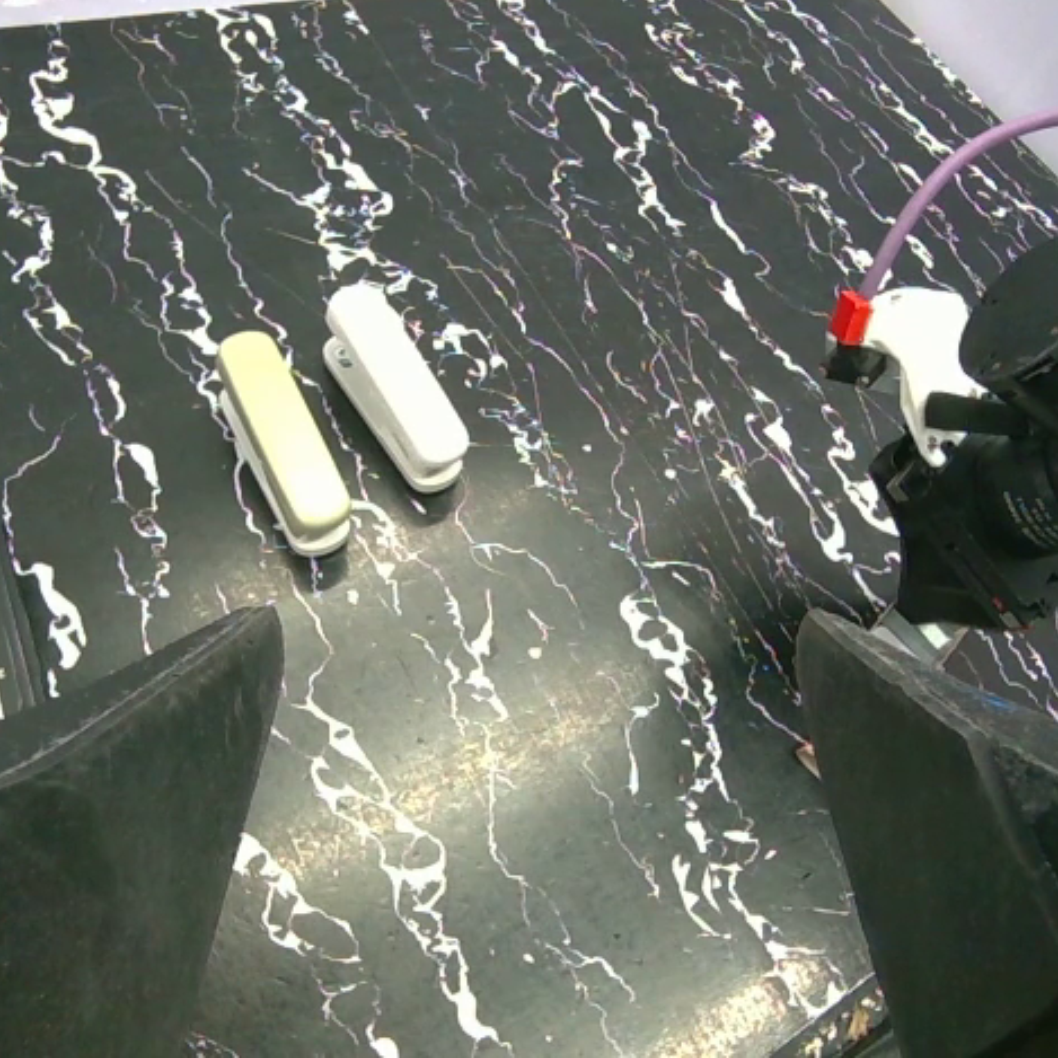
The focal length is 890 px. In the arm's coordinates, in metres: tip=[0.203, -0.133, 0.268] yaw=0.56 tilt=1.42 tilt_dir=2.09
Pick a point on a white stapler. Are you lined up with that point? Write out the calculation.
White stapler: pixel (373, 357)
Going straight down, the gripper lands at: (391, 879)
Error right in the picture ≈ -0.036 m
Error up in the picture ≈ 0.231 m
Picture right, in the arm's axes = (cos(yaw), sin(yaw)) = (cos(0.56), sin(0.56)) = (0.847, 0.531)
Picture up, in the arm's axes = (-sin(yaw), cos(yaw)) = (-0.531, 0.847)
Move = error right * picture right + error up * picture up = -0.036 * (0.847, 0.531) + 0.231 * (-0.531, 0.847) = (-0.153, 0.177) m
Goal = tip + move = (0.203, -0.133) + (-0.153, 0.177) = (0.050, 0.044) m
Distance to move = sqrt((-0.153)^2 + 0.177^2) = 0.234 m
Lined up (within 0.02 m)? 0.234 >= 0.02, so no
